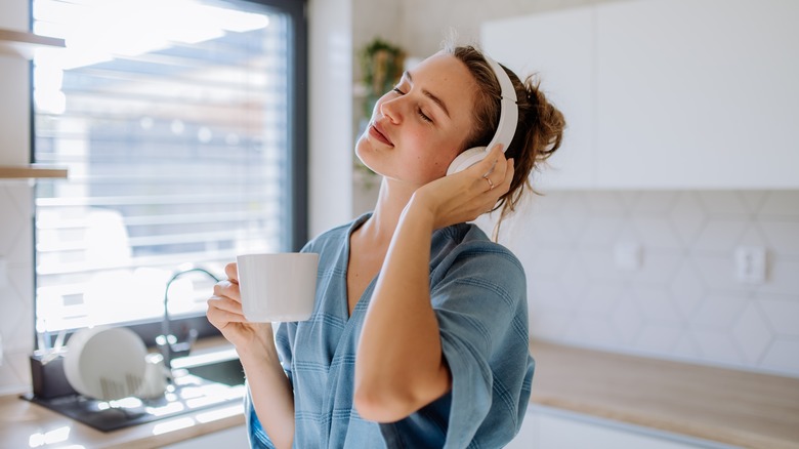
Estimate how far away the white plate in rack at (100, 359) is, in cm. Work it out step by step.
Opposite edges: (63, 363), (146, 363)
Actual size ≈ 20.8 cm
Size in the image = 146 - 63 = 83 px
Focal length ≈ 760 px
Depth = focal length × actual size / size in the image = 760 × 20.8 / 83 = 190.5 cm
